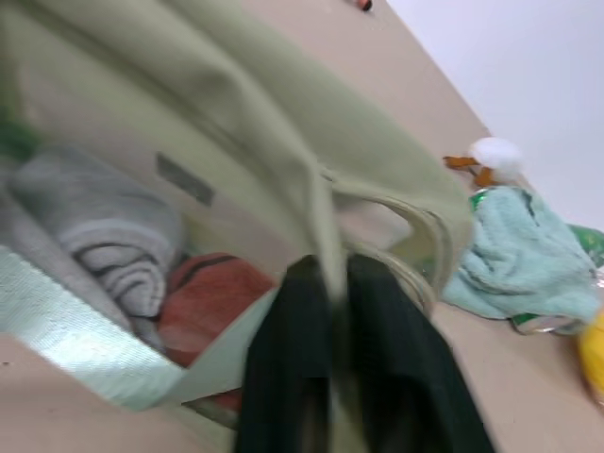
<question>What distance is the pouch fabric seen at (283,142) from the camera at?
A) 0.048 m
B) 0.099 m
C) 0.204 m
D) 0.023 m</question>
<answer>B)</answer>
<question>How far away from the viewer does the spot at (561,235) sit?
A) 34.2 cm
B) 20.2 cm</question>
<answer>A)</answer>
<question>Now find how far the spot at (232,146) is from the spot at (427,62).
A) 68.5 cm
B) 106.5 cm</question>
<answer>A)</answer>
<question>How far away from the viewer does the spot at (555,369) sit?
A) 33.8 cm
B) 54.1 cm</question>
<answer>A)</answer>
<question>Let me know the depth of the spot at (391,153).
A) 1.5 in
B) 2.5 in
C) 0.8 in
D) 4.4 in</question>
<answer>D)</answer>
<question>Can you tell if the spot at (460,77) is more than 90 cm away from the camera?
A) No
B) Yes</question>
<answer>A)</answer>
